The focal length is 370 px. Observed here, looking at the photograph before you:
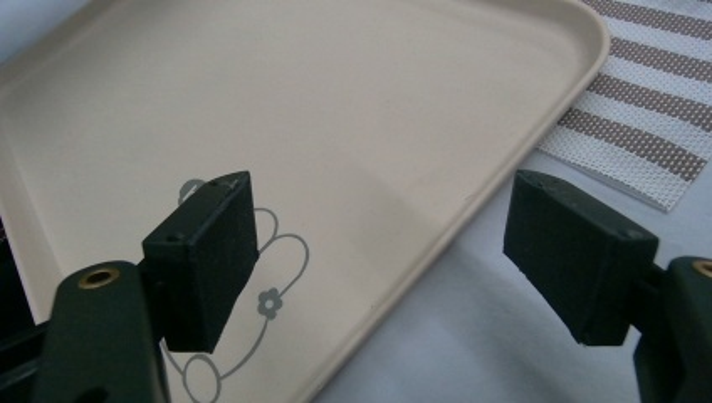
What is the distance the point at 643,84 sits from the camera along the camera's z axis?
14.9 cm

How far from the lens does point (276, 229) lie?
16.2cm

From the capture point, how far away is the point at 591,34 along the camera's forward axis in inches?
6.12

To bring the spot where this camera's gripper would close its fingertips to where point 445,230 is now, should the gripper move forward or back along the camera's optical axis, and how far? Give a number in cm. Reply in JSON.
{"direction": "forward", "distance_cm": 2.8}

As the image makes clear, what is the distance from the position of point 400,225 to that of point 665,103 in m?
0.115

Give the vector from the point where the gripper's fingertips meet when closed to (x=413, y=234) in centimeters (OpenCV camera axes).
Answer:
(1.4, 0.6, 3.0)

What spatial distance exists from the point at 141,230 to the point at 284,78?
11.2 cm

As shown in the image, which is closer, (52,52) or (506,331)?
(506,331)

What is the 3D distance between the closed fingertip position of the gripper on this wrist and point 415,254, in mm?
32

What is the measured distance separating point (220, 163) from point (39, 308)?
10.4cm

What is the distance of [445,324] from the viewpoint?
0.126 metres

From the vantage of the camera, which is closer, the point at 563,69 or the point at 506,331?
the point at 506,331

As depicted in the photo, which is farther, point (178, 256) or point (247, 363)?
point (247, 363)

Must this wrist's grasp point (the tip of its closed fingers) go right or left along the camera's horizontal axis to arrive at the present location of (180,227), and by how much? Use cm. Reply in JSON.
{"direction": "left", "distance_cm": 4.4}

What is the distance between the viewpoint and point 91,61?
0.942 feet

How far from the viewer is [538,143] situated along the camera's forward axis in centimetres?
14.2

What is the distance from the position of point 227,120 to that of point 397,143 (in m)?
0.102

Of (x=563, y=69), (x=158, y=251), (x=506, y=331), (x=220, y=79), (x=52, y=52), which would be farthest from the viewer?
(x=52, y=52)

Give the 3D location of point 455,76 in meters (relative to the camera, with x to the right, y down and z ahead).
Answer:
(0.048, -0.060, 0.175)

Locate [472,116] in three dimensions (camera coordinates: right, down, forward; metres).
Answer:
(0.052, -0.037, 0.161)

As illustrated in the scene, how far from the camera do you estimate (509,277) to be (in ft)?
0.417

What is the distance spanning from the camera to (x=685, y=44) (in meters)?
0.153

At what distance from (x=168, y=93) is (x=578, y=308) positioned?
25.1cm

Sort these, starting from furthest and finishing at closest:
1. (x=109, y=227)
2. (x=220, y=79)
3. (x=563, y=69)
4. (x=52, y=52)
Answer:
(x=52, y=52), (x=220, y=79), (x=109, y=227), (x=563, y=69)

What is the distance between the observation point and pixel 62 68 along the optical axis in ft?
0.965

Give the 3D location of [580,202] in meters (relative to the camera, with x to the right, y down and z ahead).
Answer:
(0.050, 0.000, 0.080)

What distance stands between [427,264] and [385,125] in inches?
2.94
